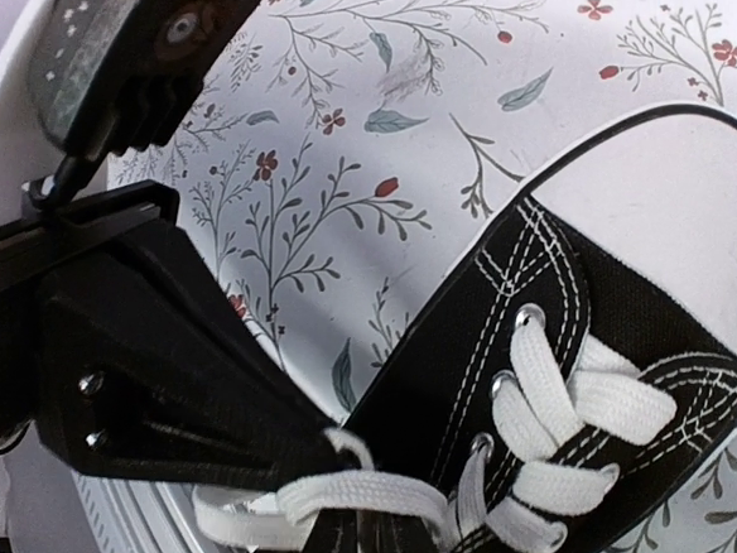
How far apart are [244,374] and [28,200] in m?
0.074

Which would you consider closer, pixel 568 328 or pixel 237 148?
pixel 568 328

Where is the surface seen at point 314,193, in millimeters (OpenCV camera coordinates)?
(-25, -38, 195)

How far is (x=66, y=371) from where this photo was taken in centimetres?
8.0

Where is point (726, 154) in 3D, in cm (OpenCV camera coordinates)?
(8.0, -2.7, 7.1)

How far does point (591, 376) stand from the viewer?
0.252 ft

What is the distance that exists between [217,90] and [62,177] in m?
0.226

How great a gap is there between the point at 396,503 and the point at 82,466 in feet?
0.285

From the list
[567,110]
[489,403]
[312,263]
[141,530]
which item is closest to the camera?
[489,403]

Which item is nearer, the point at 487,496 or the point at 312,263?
the point at 487,496

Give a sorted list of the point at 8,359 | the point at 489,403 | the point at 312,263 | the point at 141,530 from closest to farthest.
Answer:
the point at 8,359 < the point at 489,403 < the point at 312,263 < the point at 141,530

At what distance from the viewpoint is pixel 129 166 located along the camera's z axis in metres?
0.340

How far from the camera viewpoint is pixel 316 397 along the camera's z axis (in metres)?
0.167

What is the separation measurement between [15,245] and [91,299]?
26mm

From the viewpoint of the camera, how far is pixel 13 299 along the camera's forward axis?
6.7cm

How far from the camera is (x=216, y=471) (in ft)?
0.312

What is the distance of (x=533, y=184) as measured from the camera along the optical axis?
0.108 meters

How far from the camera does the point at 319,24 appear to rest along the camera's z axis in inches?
9.10

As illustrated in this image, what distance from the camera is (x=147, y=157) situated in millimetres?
319

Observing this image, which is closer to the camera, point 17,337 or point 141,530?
point 17,337

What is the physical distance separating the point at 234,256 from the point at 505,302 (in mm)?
155

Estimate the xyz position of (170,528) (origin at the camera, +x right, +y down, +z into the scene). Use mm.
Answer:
(-113, 145, 201)
